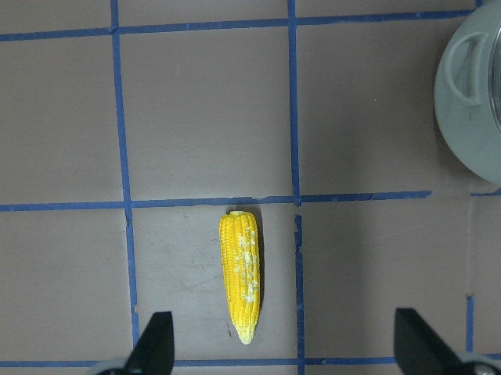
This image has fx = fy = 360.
Seen by the camera, which item is not farther left, the corn @ (237,226) or the pot handle @ (470,99)?
[A] the pot handle [B] the corn
[A] the pot handle

Suppose someone at the camera is told the pot handle @ (470,99) is rightward of the corn @ (237,226). Were they told the truth?
[A] yes [B] no
[A] yes

Viewing this photo on a small screen that starts at the top and scrolls down, which of the corn @ (237,226) or the pot handle @ (470,99) comes into view last?
[A] the pot handle [B] the corn
[B] the corn

Sweeping upward from the bottom border of the picture, would the pot handle @ (470,99) be reached after the corn @ (237,226)?
[A] no [B] yes
[B] yes

